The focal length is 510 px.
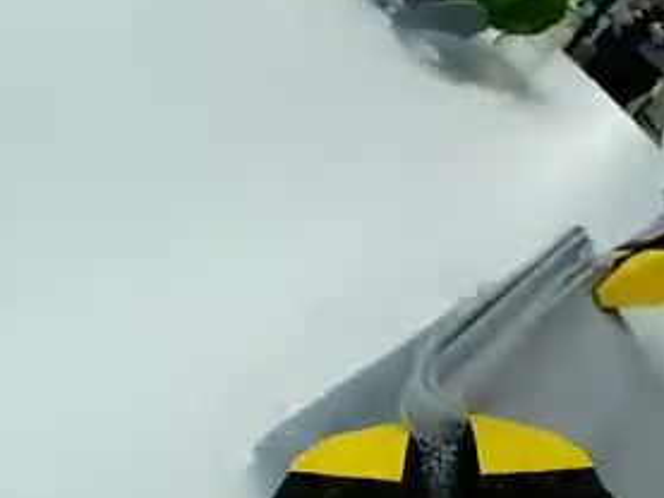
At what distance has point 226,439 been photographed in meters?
0.156

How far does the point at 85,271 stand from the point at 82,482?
0.074m

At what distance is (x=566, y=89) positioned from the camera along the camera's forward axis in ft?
3.240

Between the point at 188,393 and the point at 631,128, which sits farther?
the point at 631,128

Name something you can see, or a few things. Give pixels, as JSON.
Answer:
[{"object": "grey towel", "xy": [535, 353]}]

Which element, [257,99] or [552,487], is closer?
[552,487]

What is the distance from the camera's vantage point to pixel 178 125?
9.53 inches

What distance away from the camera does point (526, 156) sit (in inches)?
20.04

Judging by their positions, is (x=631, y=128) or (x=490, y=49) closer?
(x=490, y=49)

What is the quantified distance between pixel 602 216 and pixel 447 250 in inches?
13.06

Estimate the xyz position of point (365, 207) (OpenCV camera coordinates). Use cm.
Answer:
(1.9, -2.4, 28.6)

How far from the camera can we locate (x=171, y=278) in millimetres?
185

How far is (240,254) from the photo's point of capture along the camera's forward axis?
213 mm

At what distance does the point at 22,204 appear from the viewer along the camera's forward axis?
16.5 centimetres

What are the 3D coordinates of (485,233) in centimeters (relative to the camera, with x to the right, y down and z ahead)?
(10.6, -1.0, 34.1)

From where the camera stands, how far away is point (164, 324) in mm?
172

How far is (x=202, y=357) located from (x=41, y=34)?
18.9 cm

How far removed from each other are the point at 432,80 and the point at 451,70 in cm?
8.5
